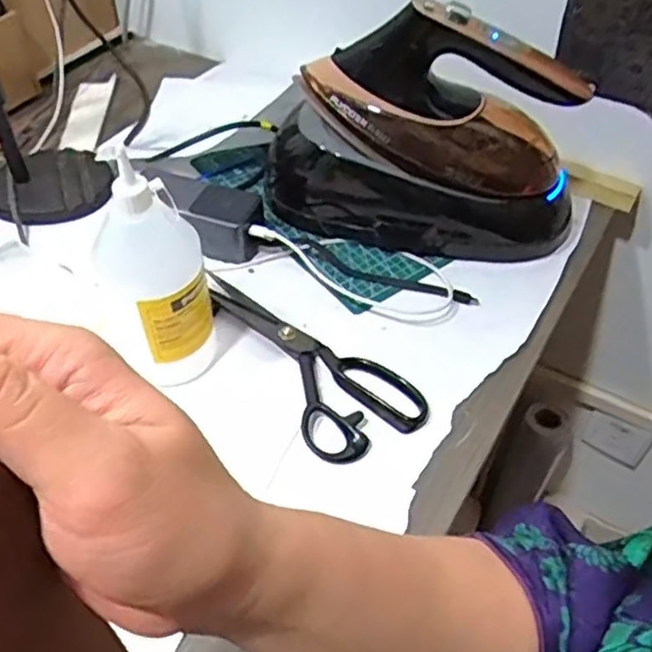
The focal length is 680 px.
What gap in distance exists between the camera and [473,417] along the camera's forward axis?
0.539 meters

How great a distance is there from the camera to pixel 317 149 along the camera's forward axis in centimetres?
66.6

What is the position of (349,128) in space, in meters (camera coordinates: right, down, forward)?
(0.022, -0.187, 0.645)

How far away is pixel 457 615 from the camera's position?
10.90 inches

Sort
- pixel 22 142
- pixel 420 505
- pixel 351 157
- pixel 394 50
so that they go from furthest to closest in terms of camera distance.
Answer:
pixel 22 142, pixel 351 157, pixel 394 50, pixel 420 505

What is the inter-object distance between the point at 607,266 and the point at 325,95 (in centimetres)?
49.0

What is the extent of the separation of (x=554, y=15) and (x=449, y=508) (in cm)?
49.1

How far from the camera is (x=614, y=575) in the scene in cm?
30.2

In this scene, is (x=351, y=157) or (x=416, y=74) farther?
(x=351, y=157)

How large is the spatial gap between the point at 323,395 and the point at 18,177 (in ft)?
1.362

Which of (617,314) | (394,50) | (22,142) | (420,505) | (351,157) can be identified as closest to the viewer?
(420,505)

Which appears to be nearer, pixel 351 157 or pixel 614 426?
pixel 351 157

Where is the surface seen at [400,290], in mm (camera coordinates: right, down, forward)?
(69, -32, 624)

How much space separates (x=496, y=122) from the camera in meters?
0.708

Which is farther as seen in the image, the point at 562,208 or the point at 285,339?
the point at 562,208

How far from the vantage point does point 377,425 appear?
53.7 centimetres

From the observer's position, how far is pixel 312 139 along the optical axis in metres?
0.663

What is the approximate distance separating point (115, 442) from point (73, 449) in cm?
1.0

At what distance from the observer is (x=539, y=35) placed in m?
0.720

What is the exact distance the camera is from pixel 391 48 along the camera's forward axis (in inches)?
22.88

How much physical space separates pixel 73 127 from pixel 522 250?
1.832 ft

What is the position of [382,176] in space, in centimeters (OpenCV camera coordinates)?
(5.4, -14.5, 65.4)

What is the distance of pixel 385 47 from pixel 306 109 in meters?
0.106
